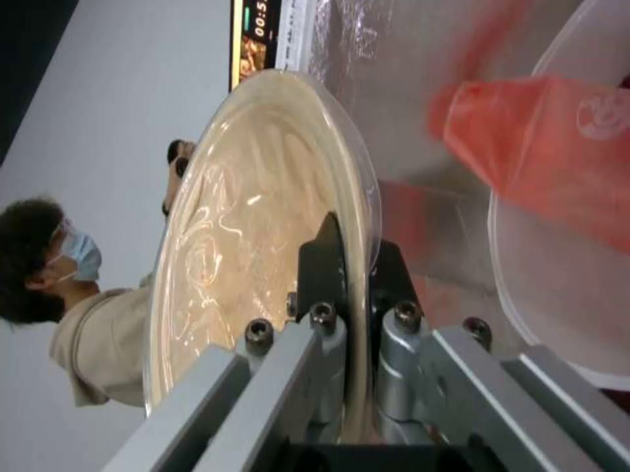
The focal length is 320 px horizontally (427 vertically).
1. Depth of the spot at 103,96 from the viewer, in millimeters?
I'd estimate 3089 mm.
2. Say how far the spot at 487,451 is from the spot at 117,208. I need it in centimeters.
My estimate is 328.0 cm.
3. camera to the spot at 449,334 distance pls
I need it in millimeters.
It's 85 mm away.
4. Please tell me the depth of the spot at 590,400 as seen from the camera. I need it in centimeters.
Looks like 6.9 cm.
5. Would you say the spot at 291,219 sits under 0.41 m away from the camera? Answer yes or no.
yes
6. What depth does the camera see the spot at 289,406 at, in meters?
Depth: 0.074 m.
